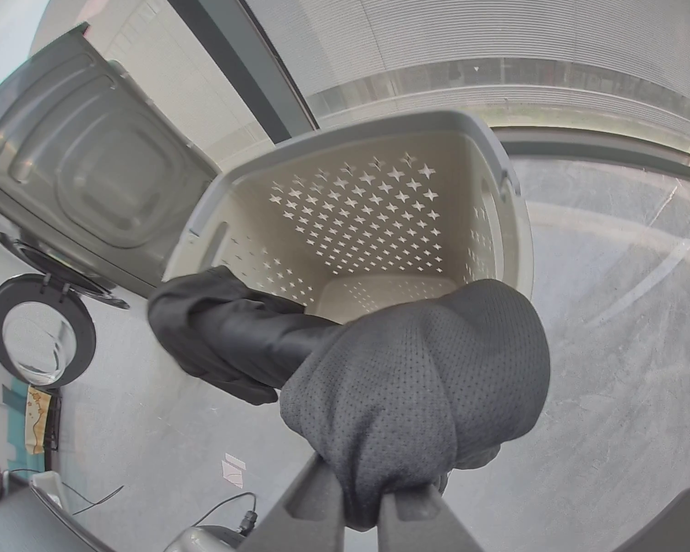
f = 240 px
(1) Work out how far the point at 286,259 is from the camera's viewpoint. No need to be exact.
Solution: Roughly 477 millimetres from the viewpoint.
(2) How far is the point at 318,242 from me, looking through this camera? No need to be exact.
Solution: It's about 477 millimetres away.
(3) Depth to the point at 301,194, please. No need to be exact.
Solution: Its depth is about 374 millimetres.
